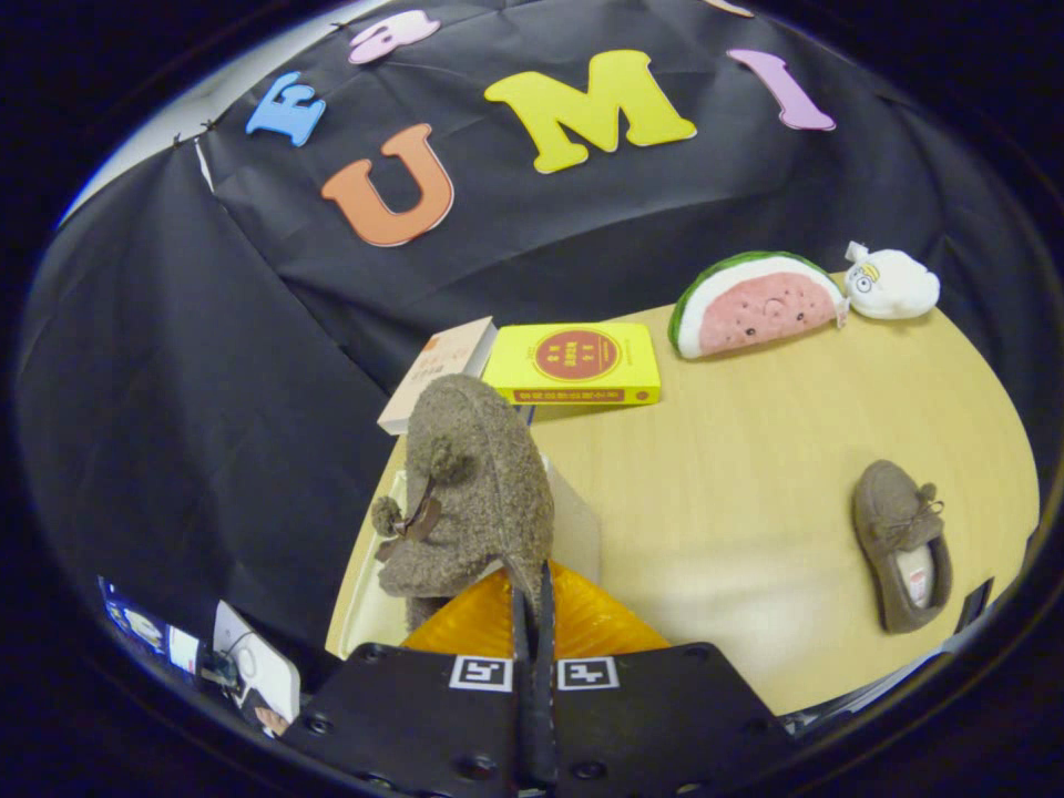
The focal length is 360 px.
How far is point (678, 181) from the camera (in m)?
0.560
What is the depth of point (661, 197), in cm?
59.7
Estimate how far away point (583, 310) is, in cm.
82.1
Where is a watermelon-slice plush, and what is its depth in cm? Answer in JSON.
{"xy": [761, 297], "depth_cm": 43.3}
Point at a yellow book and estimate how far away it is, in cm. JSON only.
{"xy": [560, 364], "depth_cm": 52.9}
